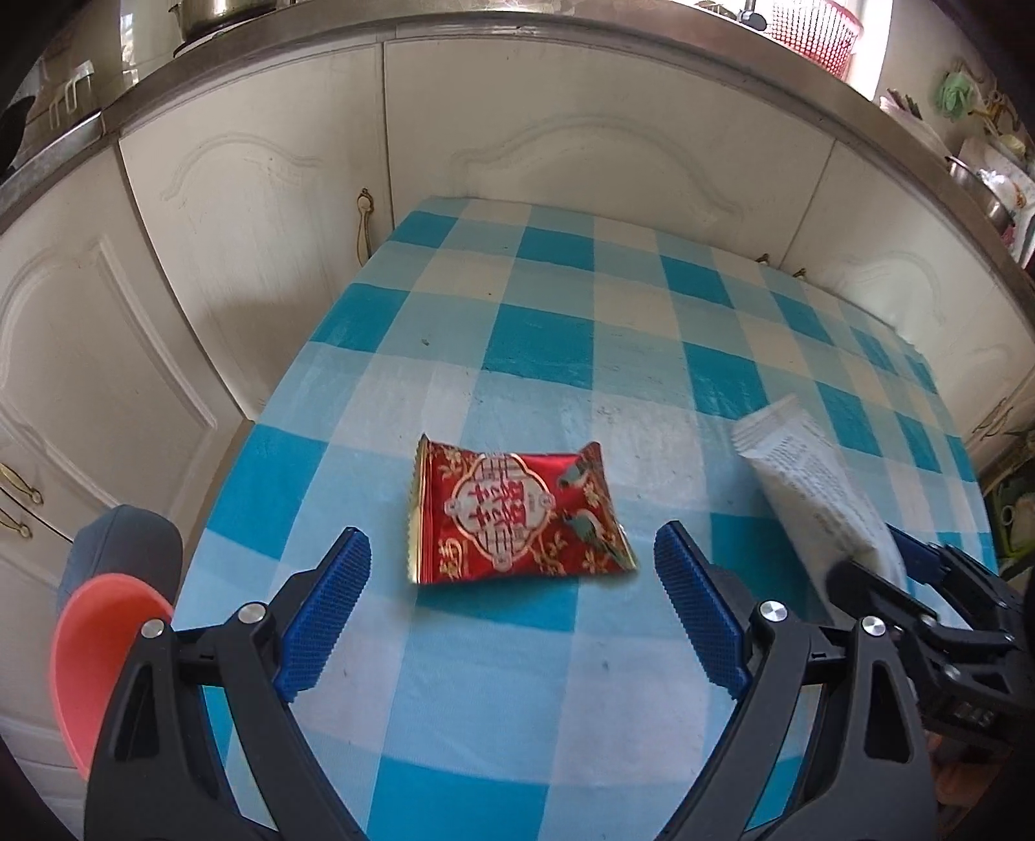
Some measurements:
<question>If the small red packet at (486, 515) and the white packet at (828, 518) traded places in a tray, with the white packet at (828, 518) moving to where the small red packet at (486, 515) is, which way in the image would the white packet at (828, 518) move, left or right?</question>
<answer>left</answer>
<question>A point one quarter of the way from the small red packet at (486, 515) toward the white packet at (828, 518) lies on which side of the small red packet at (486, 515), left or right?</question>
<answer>right</answer>
